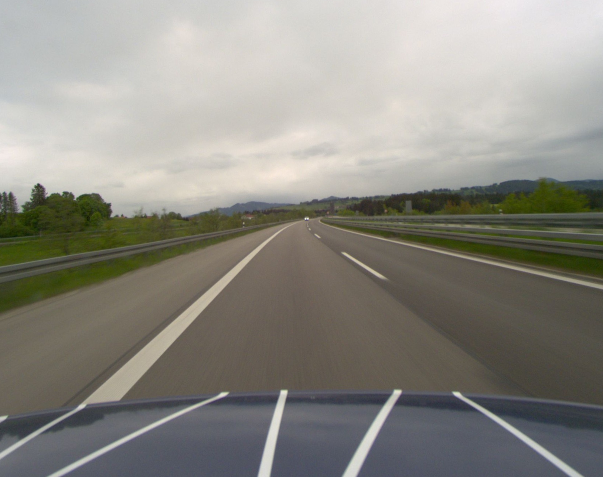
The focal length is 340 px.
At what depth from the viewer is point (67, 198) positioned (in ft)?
86.6

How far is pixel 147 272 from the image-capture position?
1115 centimetres

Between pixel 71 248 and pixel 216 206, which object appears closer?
pixel 71 248

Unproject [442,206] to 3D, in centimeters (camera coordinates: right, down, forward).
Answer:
(3077, -717, 7597)

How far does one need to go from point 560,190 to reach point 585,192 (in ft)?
8.88

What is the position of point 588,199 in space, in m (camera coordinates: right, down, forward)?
(35.02, -4.86, 43.02)

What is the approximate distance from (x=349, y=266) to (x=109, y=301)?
21.9 ft

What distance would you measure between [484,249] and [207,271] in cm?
948

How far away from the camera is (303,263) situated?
11.7 m

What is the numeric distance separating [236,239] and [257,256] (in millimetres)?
13327

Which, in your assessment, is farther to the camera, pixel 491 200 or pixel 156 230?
pixel 491 200

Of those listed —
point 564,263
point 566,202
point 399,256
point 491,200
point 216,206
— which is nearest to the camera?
point 564,263

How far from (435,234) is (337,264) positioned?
297 inches

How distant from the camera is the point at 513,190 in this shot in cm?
5031

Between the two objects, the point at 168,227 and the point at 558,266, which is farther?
the point at 168,227

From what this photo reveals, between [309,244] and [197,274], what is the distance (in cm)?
957

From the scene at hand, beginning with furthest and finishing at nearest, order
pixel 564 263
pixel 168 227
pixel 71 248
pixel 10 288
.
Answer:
pixel 168 227 → pixel 71 248 → pixel 564 263 → pixel 10 288

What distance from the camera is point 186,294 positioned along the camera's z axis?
7.48 m

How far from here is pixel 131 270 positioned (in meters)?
11.1

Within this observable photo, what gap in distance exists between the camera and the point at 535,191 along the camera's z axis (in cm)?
4717

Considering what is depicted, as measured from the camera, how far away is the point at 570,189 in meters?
43.1

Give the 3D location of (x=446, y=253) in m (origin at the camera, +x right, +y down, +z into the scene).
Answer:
(5.68, 0.56, 13.77)

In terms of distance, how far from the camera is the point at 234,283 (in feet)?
28.6
